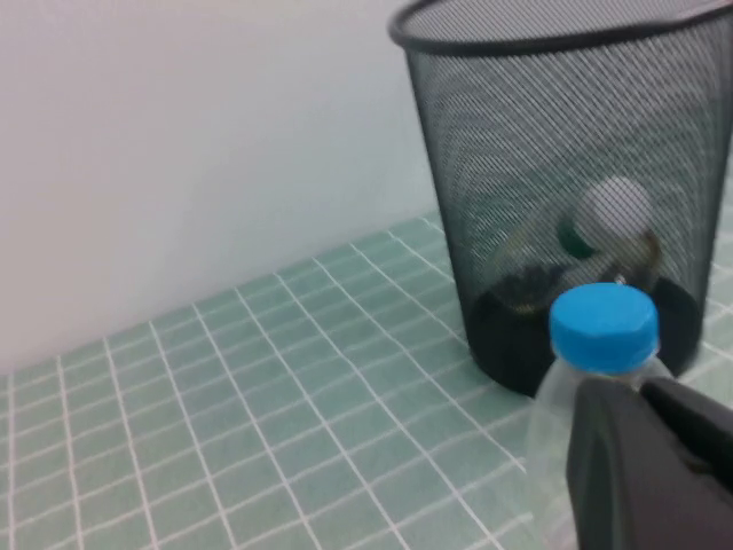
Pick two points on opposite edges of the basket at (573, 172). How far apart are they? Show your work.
Real size: about 17.3 cm
Edges: (438, 198), (720, 198)
Size in the image = 720 - 438 = 282 px
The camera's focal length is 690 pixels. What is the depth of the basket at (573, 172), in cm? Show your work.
Depth = focal length * real size / size in the image = 690 * 17.3 / 282 = 42.3 cm
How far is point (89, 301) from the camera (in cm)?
71.4
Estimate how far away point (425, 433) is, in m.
0.508
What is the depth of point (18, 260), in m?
0.669
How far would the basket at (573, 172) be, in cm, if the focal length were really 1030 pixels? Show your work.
Depth = focal length * real size / size in the image = 1030 * 17.3 / 282 = 63.2 cm
